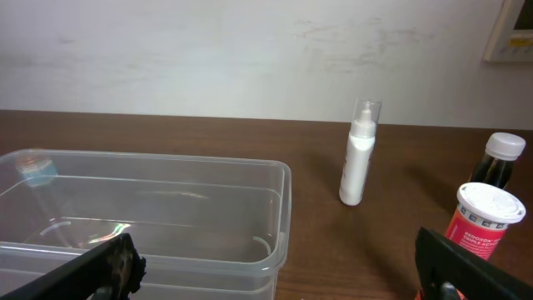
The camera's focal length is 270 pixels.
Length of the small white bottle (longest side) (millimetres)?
Around 137 millimeters

